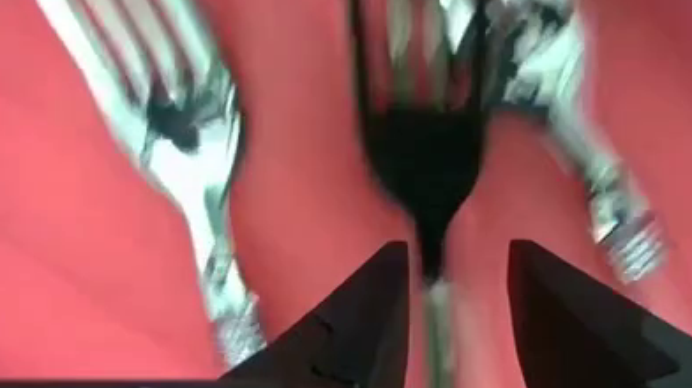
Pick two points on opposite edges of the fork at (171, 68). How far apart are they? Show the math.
Actual span ≈ 2.6 cm
Edges: (99, 107), (216, 45)
Span in pixels = √((216 - 99)² + (107 - 45)²) = 132 px
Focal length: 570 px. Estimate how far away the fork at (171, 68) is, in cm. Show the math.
Distance = focal length × actual span / span in pixels = 570 × 2.6 / 132 = 11.2 cm
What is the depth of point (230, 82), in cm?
11.4
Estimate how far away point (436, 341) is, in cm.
12.5
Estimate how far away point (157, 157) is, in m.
0.114
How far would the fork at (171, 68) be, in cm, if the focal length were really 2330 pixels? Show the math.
Distance = focal length × actual span / span in pixels = 2330 × 2.6 / 132 = 45.9 cm
